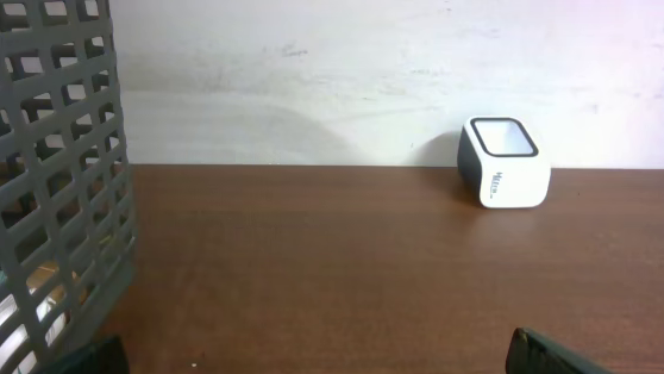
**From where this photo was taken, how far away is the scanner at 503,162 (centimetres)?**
48.8

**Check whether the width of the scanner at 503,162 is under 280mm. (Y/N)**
Y

